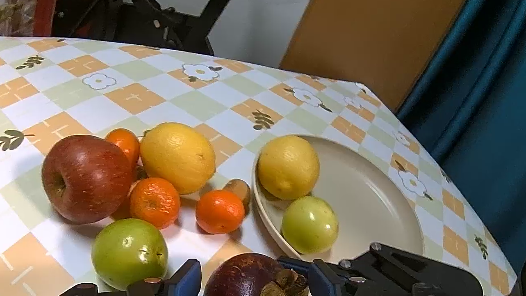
The width across the yellow lemon located at (x=177, y=154) works out to 0.061 meters.
The Euclidean distance from the red apple located at (x=86, y=174) to the white plate located at (x=371, y=207) measures 0.283 meters.
Looking through the camera, the white plate located at (x=371, y=207) is about 0.325 meters away.
The red apple located at (x=86, y=174) appears at a camera distance of 0.169 meters.
